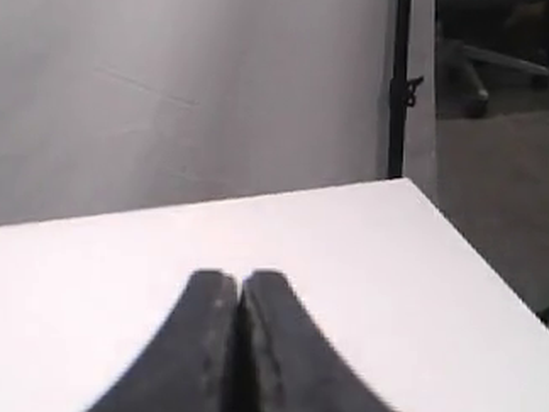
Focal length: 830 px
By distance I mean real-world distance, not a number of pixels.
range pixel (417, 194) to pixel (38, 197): 64.5 centimeters
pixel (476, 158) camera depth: 293.7 centimeters
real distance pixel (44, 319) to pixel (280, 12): 70.4 centimeters
